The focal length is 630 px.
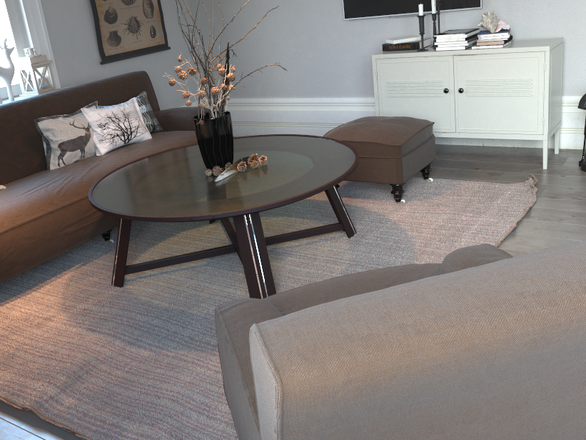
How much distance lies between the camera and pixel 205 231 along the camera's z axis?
364 cm

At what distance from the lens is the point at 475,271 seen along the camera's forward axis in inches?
43.4

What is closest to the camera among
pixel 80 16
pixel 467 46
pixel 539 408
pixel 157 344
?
pixel 539 408

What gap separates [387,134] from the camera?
3.59 meters

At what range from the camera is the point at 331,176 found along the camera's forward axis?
2745mm

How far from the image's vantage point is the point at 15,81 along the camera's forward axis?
4374 mm

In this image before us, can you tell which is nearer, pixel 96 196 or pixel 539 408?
pixel 539 408

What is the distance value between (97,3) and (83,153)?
158cm

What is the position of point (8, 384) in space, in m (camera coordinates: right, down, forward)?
(-1.05, 0.61, 2.31)

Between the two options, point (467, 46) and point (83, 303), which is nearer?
point (83, 303)

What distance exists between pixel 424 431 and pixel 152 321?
1.78 meters

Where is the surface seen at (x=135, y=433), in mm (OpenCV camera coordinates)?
(-493, 668, 1987)

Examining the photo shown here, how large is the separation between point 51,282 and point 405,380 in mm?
2641

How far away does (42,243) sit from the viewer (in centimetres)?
310

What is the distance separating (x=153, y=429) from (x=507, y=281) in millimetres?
1333

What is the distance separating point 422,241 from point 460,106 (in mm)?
1368

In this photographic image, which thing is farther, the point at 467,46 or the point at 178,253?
the point at 467,46

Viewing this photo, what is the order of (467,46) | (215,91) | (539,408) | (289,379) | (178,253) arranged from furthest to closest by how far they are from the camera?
(467,46)
(178,253)
(215,91)
(539,408)
(289,379)

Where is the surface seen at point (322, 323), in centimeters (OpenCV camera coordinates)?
(5, 16, 100)

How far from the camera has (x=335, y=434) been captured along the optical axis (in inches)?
39.5

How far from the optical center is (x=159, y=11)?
210 inches

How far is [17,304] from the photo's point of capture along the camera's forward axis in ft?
9.80

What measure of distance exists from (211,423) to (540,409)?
1.16 metres
